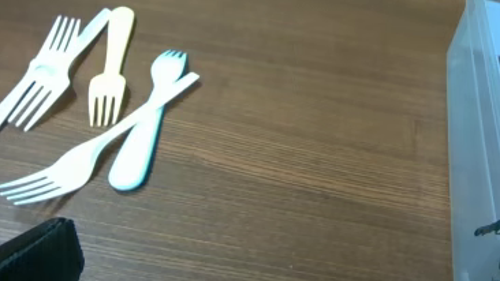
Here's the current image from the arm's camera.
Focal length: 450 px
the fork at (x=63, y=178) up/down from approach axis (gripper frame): down: 10 cm
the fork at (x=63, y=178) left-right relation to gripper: left
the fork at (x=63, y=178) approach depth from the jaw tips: 15 cm
